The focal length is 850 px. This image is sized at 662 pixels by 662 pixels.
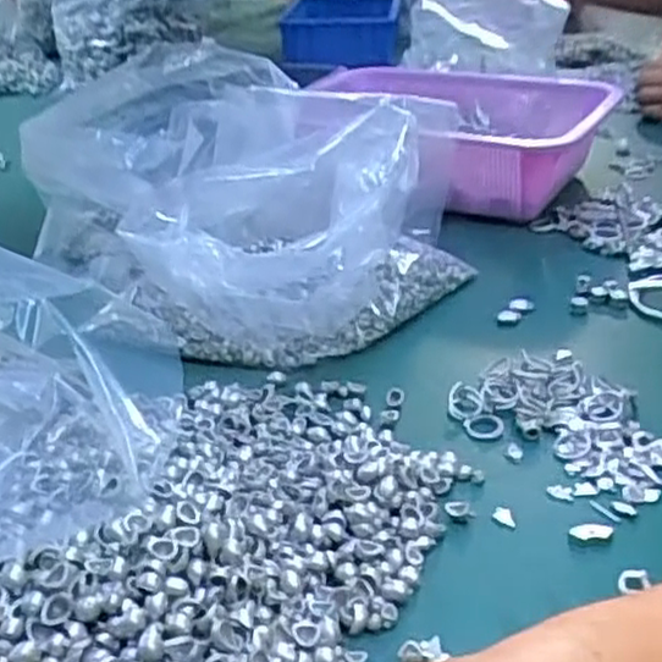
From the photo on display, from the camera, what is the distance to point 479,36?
86.1 cm

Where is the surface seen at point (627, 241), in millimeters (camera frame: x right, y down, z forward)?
(232, -70, 665)

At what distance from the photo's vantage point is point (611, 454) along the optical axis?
1.469 ft

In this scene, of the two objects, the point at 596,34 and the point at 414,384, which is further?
the point at 596,34

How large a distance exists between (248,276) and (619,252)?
1.007 feet

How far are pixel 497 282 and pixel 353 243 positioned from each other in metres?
0.159

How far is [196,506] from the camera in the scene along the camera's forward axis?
0.381m

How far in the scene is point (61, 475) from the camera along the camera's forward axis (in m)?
0.399

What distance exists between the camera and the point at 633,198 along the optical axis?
0.725 m

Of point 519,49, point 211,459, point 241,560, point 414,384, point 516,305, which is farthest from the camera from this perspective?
point 519,49

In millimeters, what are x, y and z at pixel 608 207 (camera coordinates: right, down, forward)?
(233, -104, 714)

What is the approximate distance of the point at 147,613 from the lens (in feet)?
1.069

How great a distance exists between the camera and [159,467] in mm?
415

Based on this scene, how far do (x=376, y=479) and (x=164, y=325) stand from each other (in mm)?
217

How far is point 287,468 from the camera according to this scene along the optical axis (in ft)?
1.462

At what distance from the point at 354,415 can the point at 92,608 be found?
20.7cm

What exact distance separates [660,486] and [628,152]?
48.0cm

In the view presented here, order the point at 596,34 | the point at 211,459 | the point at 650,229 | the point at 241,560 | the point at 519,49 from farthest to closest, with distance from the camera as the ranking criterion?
the point at 596,34 > the point at 519,49 > the point at 650,229 > the point at 211,459 > the point at 241,560

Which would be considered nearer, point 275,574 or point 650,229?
point 275,574

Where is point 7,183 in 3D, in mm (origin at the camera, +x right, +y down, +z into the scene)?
(-351, -160, 925)

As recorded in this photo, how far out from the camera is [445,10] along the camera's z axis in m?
0.895

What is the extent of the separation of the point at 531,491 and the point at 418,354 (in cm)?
14.3

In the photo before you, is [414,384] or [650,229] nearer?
[414,384]
